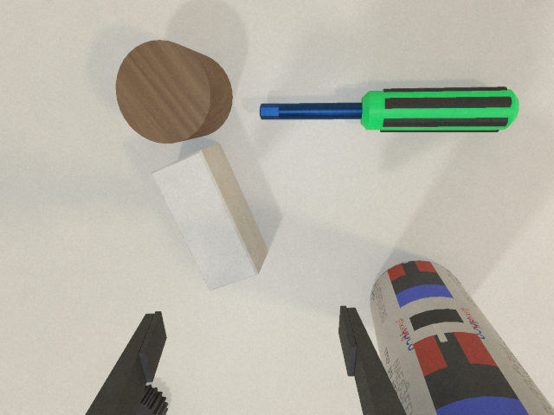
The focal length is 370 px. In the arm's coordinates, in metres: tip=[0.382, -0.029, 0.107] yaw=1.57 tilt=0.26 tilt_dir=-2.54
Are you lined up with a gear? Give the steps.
Gear: at (152, 402)
Where the gripper would land: (280, 243)
Offset right in the image: about -0.090 m
Offset up in the image: about -0.115 m
Image right, in the arm's axes = (cos(yaw), sin(yaw)) = (cos(1.57), sin(1.57)) = (0.001, 1.000)
Image up, in the arm's axes = (-sin(yaw), cos(yaw)) = (-1.000, 0.001)
Move = offset right * image right + offset up * image up = -0.090 * (0.001, 1.000) + (-0.115) * (-1.000, 0.001) = (0.115, -0.090) m
Target = tip + move = (0.382, -0.029) + (0.115, -0.090) = (0.497, -0.119) m
Distance to move = sqrt(0.115^2 + (-0.090)^2) = 0.146 m
Lined up (within 0.02 m)? 0.146 >= 0.02, so no
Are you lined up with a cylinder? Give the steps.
Cylinder: at (172, 92)
Where the gripper would land: (280, 243)
Offset right in the image: about -0.042 m
Offset up in the image: about 0.087 m
Image right, in the arm's axes = (cos(yaw), sin(yaw)) = (cos(1.57), sin(1.57)) = (0.001, 1.000)
Image up, in the arm's axes = (-sin(yaw), cos(yaw)) = (-1.000, 0.001)
Move = offset right * image right + offset up * image up = -0.042 * (0.001, 1.000) + 0.087 * (-1.000, 0.001) = (-0.087, -0.042) m
Target = tip + move = (0.382, -0.029) + (-0.087, -0.042) = (0.295, -0.071) m
Distance to move = sqrt((-0.087)^2 + (-0.042)^2) = 0.097 m
Lined up (within 0.02 m)? 0.097 >= 0.02, so no
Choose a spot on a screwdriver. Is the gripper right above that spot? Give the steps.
Screwdriver: at (414, 110)
Where the gripper would land: (280, 243)
Offset right in the image: about 0.068 m
Offset up in the image: about 0.076 m
Image right, in the arm's axes = (cos(yaw), sin(yaw)) = (cos(1.57), sin(1.57)) = (0.001, 1.000)
Image up, in the arm's axes = (-sin(yaw), cos(yaw)) = (-1.000, 0.001)
Move = offset right * image right + offset up * image up = 0.068 * (0.001, 1.000) + 0.076 * (-1.000, 0.001) = (-0.076, 0.068) m
Target = tip + move = (0.382, -0.029) + (-0.076, 0.068) = (0.306, 0.039) m
Distance to move = sqrt((-0.076)^2 + 0.068^2) = 0.102 m
Lined up (within 0.02 m)? 0.102 >= 0.02, so no
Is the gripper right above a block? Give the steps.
Block: at (212, 216)
Where the gripper would land: (280, 243)
Offset right in the image: about -0.029 m
Offset up in the image: about 0.027 m
Image right, in the arm's axes = (cos(yaw), sin(yaw)) = (cos(1.57), sin(1.57)) = (0.001, 1.000)
Image up, in the arm's axes = (-sin(yaw), cos(yaw)) = (-1.000, 0.001)
Move = offset right * image right + offset up * image up = -0.029 * (0.001, 1.000) + 0.027 * (-1.000, 0.001) = (-0.027, -0.029) m
Target = tip + move = (0.382, -0.029) + (-0.027, -0.029) = (0.355, -0.058) m
Distance to move = sqrt((-0.027)^2 + (-0.029)^2) = 0.040 m
Lined up (within 0.02 m)? 0.040 >= 0.02, so no
